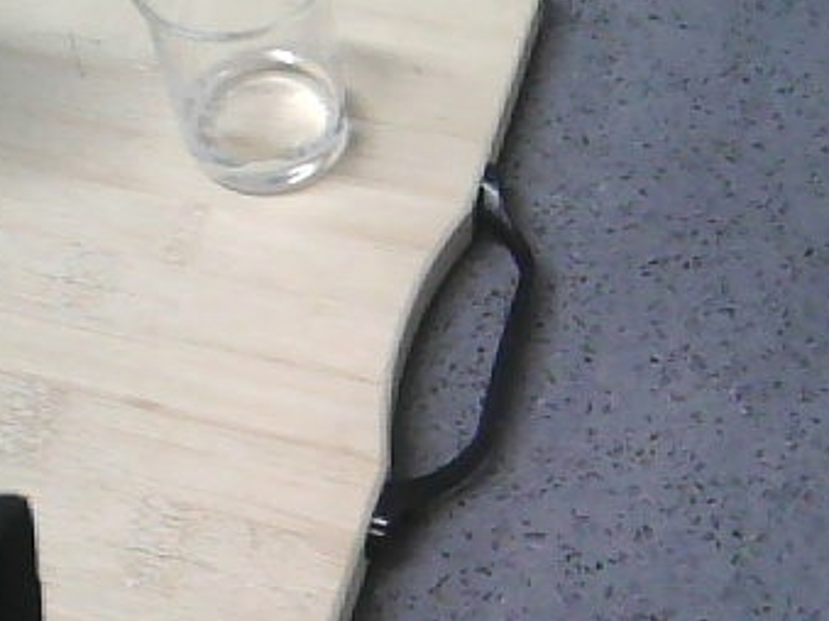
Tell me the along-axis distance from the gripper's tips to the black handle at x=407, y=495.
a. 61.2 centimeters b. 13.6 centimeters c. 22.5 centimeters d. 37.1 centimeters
b. 13.6 centimeters

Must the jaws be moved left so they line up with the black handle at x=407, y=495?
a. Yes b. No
a. Yes

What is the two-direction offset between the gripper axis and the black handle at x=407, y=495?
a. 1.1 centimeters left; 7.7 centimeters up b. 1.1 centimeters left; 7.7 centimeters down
b. 1.1 centimeters left; 7.7 centimeters down

